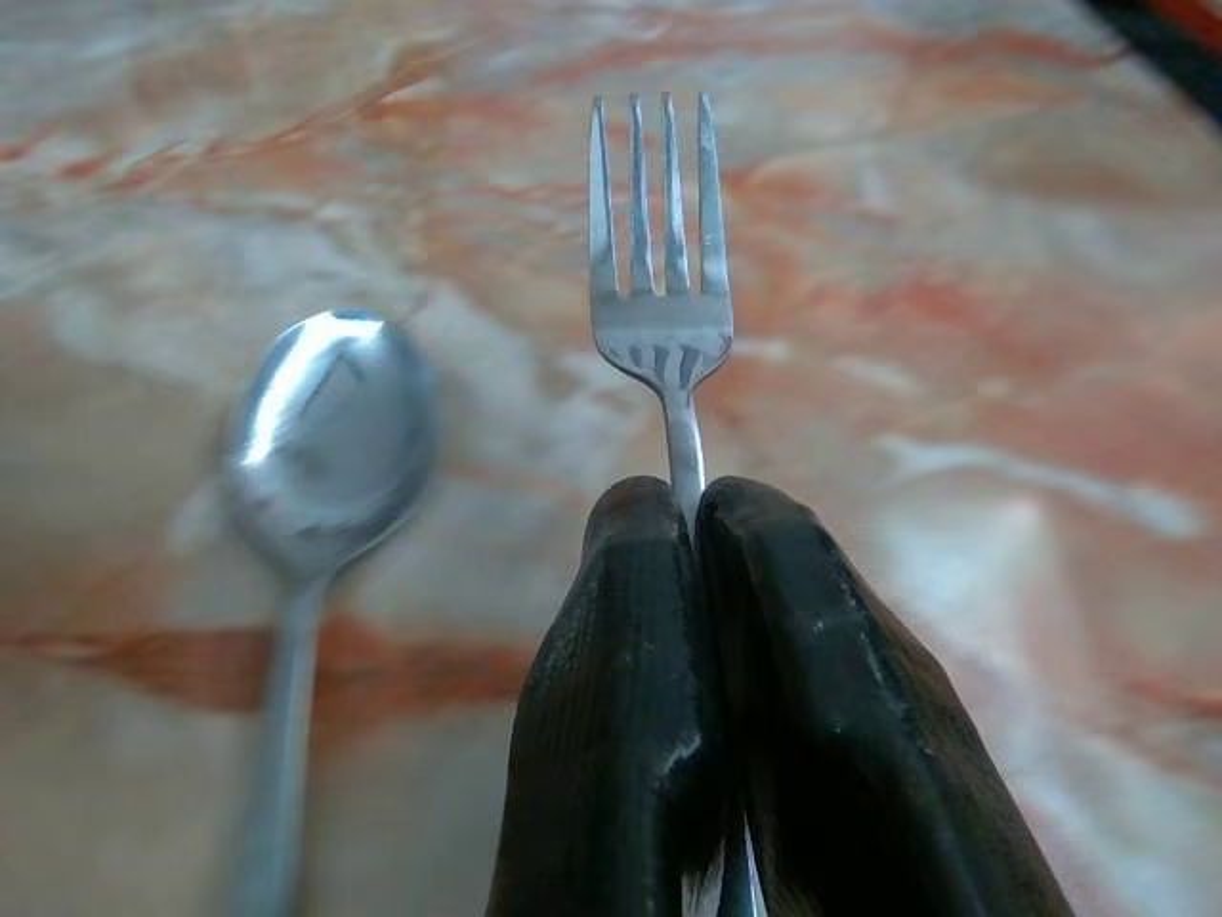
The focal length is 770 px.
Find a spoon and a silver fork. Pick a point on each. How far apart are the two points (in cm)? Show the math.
Spoon: pixel (333, 438), depth ≈ 13.5 cm
Silver fork: pixel (669, 339), depth ≈ 13.5 cm
Offset across the image ≈ 6.2 cm
Depth offset = 13.5 - 13.5 = 0.0 cm
Total distance = sqrt(offset across the image^2 + depth offset^2) = sqrt(6.2^2 + 0.0^2) = 6.2 cm
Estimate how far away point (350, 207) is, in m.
0.211
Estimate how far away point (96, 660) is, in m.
0.118
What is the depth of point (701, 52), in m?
0.306
